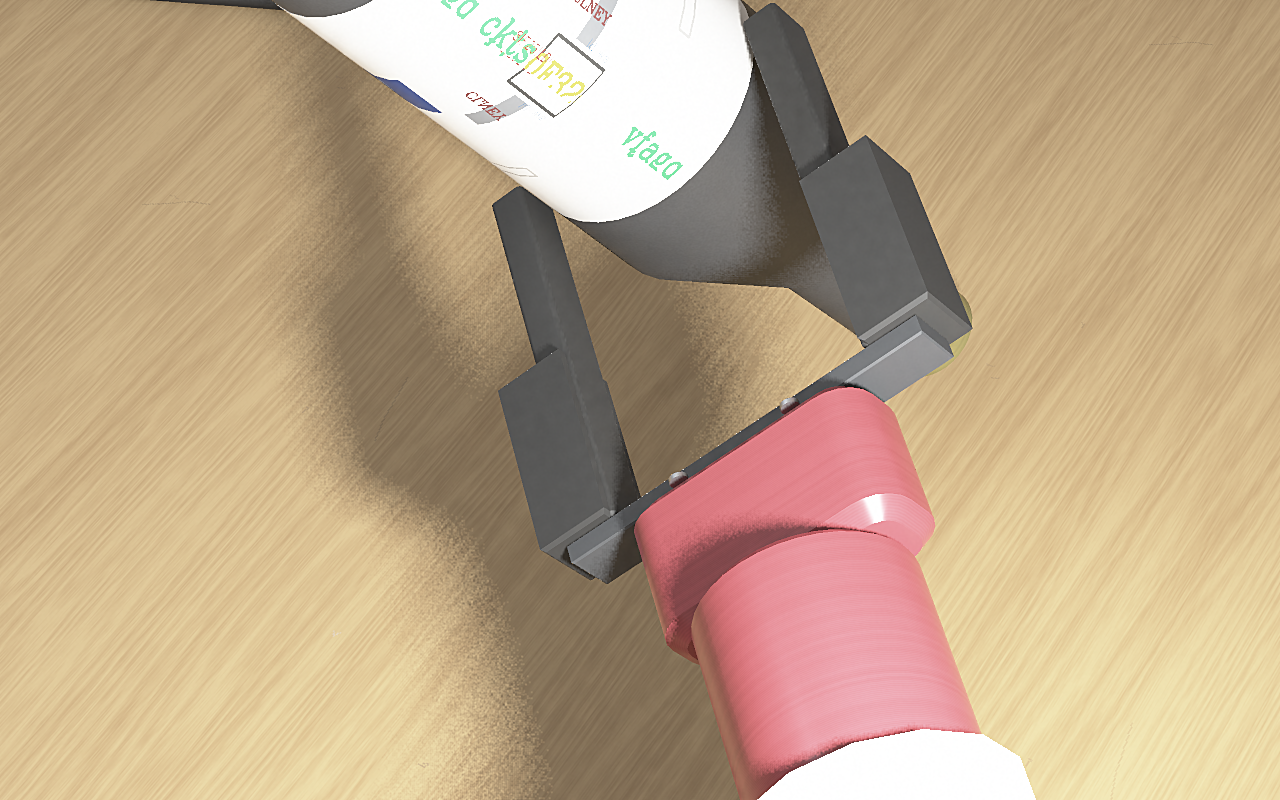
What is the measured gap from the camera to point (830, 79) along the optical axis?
101.8 cm

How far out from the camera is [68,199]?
973mm

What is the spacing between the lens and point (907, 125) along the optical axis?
3.296 feet

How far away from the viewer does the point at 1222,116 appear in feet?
3.317

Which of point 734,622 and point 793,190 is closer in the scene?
point 734,622

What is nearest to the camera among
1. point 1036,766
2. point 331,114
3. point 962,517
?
point 1036,766

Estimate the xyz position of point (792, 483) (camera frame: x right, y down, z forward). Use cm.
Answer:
(3.6, 1.9, 70.5)

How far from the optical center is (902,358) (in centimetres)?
71.6

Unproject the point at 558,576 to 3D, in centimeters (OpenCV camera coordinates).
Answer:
(-2.4, 5.1, 87.7)

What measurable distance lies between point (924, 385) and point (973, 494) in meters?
0.045

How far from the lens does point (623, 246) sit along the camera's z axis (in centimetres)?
81.6

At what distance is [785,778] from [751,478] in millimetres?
93

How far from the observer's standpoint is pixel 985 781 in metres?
0.641

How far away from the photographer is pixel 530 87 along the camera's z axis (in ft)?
2.461

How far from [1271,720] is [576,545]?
0.737 ft

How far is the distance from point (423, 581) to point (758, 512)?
19.2 cm

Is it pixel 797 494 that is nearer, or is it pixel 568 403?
pixel 797 494
